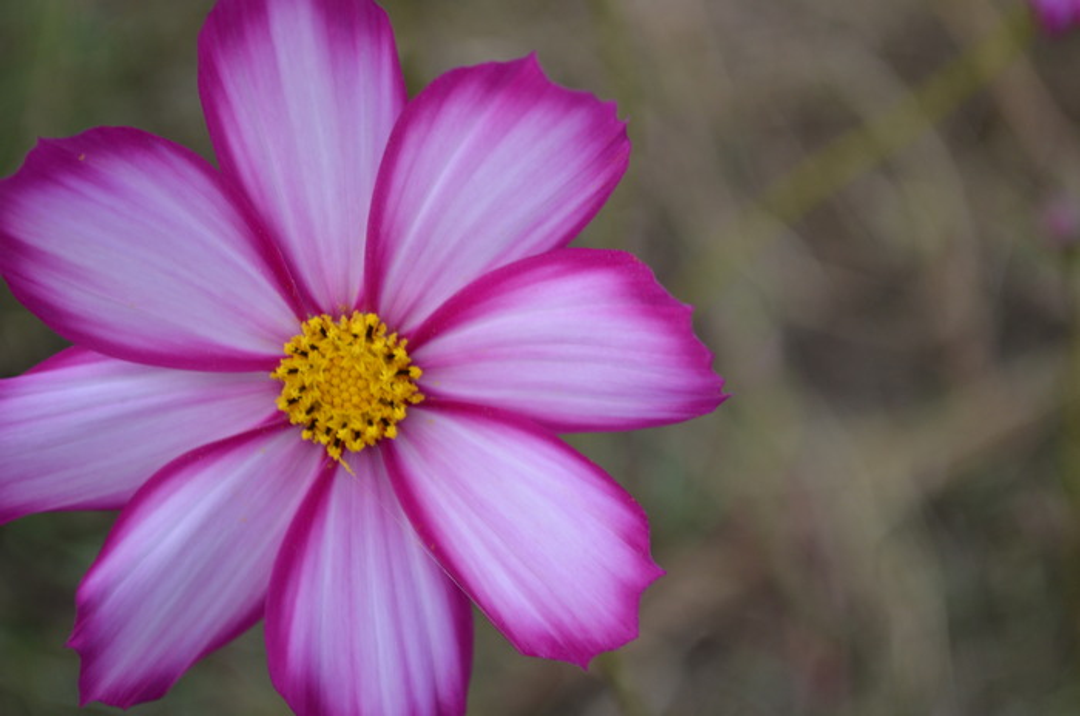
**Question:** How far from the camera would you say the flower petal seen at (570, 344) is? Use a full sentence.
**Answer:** From the viewpoint of this photo, the flower petal seen at (570, 344) is 157 millimeters away.

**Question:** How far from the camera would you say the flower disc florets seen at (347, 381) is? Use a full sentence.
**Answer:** From the viewpoint of this photo, the flower disc florets seen at (347, 381) is 163 millimeters away.

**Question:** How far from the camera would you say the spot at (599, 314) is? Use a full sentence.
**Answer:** From the viewpoint of this photo, the spot at (599, 314) is 156 millimeters away.

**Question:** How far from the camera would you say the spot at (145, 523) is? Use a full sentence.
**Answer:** From the viewpoint of this photo, the spot at (145, 523) is 157 millimeters away.

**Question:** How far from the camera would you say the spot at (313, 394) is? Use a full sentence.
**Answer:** From the viewpoint of this photo, the spot at (313, 394) is 163 millimeters away.

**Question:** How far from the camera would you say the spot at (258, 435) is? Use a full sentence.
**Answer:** From the viewpoint of this photo, the spot at (258, 435) is 164 millimeters away.

